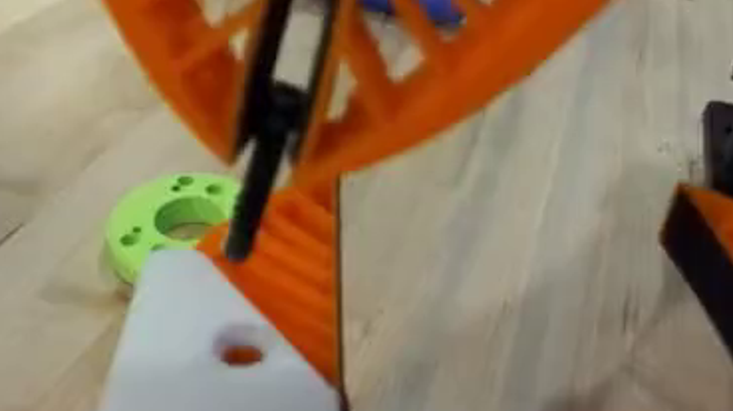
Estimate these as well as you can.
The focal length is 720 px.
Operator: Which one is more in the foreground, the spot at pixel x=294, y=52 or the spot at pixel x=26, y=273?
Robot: The spot at pixel x=26, y=273
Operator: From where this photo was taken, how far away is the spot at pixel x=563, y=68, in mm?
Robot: Roughly 615 mm
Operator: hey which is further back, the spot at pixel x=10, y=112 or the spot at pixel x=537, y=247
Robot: The spot at pixel x=10, y=112
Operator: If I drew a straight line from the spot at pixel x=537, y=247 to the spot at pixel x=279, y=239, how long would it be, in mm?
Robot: Roughly 279 mm
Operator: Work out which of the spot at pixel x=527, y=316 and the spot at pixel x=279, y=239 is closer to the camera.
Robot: The spot at pixel x=279, y=239
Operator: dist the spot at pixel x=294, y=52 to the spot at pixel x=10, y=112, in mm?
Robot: Roughly 227 mm
